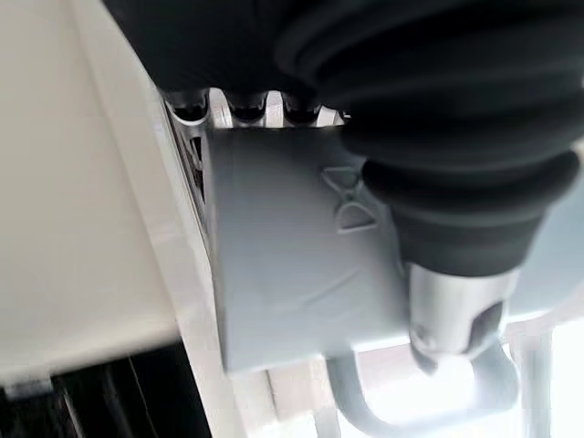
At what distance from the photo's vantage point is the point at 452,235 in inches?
2.36

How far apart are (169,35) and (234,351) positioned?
0.268 ft

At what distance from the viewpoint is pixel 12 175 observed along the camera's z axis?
339mm

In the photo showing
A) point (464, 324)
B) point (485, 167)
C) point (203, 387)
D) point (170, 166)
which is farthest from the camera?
point (203, 387)

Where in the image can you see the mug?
[292, 245]

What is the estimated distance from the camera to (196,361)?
1.213 feet

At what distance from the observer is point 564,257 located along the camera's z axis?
0.096 m

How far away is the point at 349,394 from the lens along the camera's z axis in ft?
0.289

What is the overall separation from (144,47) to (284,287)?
7.0cm

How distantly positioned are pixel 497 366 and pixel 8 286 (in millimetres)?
518

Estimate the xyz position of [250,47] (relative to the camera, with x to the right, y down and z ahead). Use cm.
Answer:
(-1.1, -4.3, 6.6)

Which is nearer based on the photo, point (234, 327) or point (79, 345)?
point (234, 327)

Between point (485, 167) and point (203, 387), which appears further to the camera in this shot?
point (203, 387)

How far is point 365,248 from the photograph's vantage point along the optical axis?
8.3cm

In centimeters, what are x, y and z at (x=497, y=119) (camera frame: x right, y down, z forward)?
(3.0, -1.7, 4.3)

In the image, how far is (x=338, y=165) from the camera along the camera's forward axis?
0.087 metres

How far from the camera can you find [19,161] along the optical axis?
0.337 meters

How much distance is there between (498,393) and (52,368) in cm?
52.4
